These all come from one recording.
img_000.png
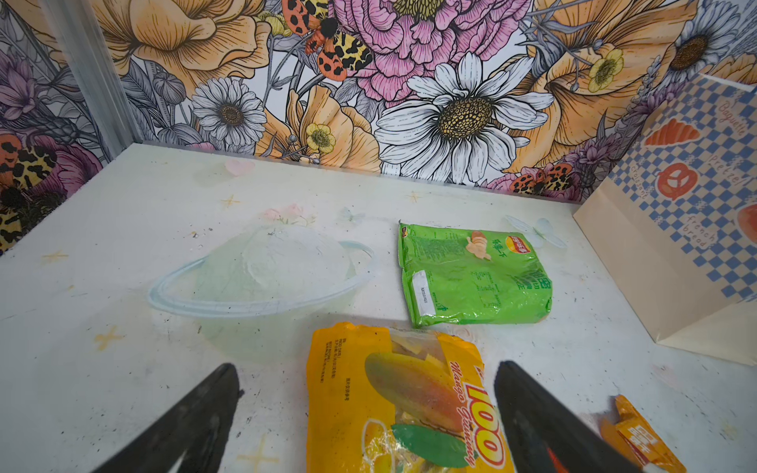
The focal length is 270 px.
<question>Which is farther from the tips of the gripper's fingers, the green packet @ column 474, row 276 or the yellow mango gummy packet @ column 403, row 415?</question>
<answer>green packet</answer>
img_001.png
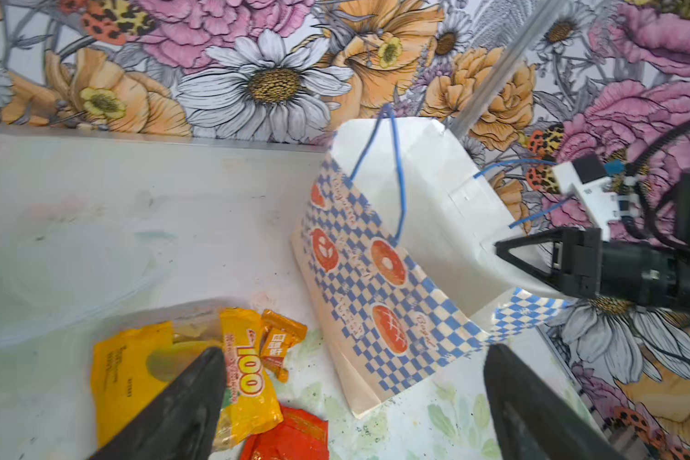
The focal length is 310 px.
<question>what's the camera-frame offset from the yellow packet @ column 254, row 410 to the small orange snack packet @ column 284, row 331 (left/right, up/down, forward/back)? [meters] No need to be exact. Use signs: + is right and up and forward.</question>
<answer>(0.01, 0.03, 0.10)</answer>
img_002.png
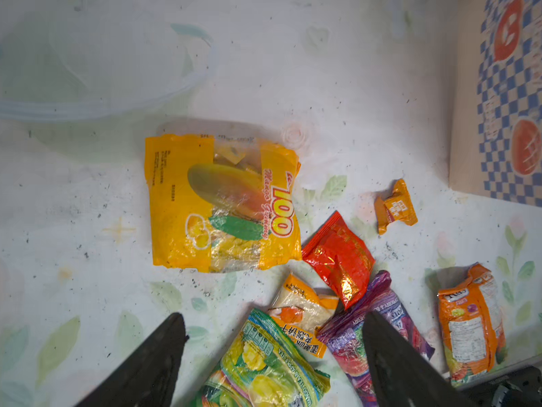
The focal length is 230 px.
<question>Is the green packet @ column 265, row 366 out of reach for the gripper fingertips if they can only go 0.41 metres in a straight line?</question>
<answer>no</answer>
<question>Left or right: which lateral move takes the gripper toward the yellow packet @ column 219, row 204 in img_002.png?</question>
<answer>left</answer>
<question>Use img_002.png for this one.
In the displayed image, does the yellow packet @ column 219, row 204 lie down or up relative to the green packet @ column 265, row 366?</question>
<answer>up</answer>
